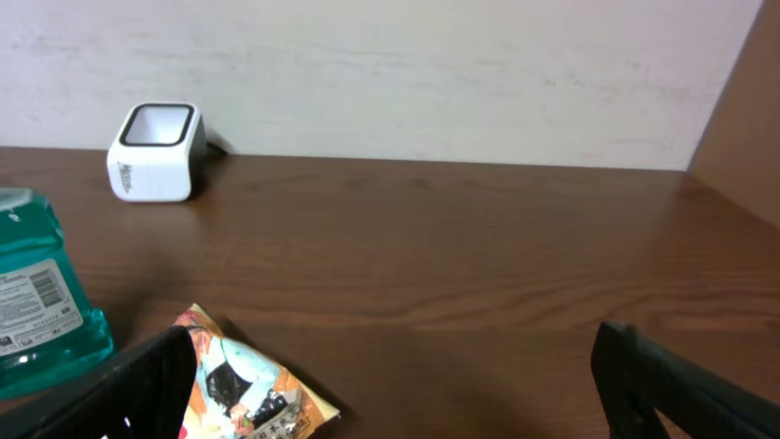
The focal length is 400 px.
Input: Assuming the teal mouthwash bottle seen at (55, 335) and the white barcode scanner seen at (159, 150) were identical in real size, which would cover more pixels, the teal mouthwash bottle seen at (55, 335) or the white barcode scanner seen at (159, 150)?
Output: The teal mouthwash bottle
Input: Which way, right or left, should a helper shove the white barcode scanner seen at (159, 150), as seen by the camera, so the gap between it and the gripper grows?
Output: Left
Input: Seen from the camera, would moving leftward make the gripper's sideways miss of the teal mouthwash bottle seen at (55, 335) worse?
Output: No
